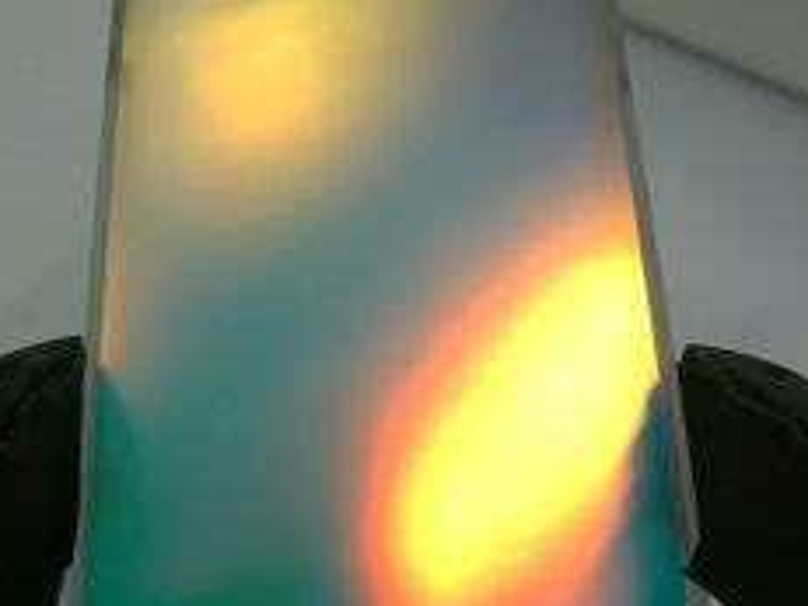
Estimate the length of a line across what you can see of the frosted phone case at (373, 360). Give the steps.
Physical size: about 6.5 cm
Endpoints: (99, 360), (659, 360)
Apparent size = 659 - 99 = 560 px
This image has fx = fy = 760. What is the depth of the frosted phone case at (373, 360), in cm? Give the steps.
Depth = focal length * physical size / apparent size = 760 * 6.5 / 560 = 8.8 cm
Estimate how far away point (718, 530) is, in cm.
8.1
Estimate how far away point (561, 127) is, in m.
0.094
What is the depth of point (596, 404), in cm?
8.6
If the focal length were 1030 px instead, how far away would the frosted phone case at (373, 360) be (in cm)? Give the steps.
Depth = focal length * physical size / apparent size = 1030 * 6.5 / 560 = 12.0 cm
